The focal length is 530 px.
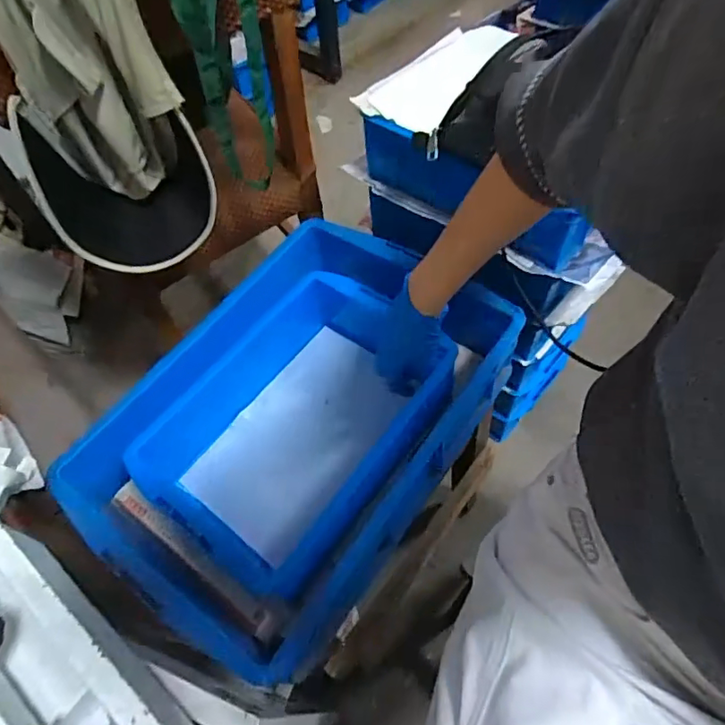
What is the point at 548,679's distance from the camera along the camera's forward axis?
36.5cm

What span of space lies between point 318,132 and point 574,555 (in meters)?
1.725

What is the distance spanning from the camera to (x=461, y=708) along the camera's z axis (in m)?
0.382

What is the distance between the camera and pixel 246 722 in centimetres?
36.7

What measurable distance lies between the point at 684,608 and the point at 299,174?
2.727ft

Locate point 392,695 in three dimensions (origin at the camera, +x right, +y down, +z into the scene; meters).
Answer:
(0.050, 0.554, 0.876)

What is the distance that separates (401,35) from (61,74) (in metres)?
1.957

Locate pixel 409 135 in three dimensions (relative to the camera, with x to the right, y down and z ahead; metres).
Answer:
(0.061, -0.293, 0.679)

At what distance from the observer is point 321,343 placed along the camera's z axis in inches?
29.65

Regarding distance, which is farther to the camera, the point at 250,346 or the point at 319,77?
the point at 319,77

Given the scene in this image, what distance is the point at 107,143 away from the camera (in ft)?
2.063

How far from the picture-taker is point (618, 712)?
35.7cm

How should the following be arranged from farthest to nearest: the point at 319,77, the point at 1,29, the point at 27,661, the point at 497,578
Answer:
1. the point at 319,77
2. the point at 1,29
3. the point at 497,578
4. the point at 27,661

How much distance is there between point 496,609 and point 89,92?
2.117ft

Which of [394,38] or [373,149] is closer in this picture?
[373,149]

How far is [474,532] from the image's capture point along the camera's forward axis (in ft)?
3.435

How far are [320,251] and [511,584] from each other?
475 mm

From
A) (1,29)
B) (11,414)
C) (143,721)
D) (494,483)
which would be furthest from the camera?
(494,483)

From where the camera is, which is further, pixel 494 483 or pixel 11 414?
pixel 494 483

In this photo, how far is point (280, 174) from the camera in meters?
0.909

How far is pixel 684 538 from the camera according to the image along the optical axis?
1.001 ft

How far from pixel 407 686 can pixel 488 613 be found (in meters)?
0.573

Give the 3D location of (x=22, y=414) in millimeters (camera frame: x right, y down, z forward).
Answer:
(-463, 71, 717)
